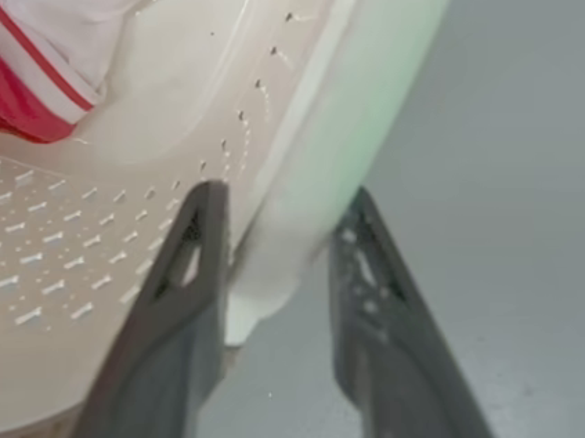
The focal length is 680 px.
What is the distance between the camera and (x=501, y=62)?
0.269 m

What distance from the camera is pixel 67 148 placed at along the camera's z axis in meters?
0.254

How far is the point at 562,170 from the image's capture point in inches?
10.46

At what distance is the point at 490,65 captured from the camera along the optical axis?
269 millimetres

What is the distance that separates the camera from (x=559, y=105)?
267mm
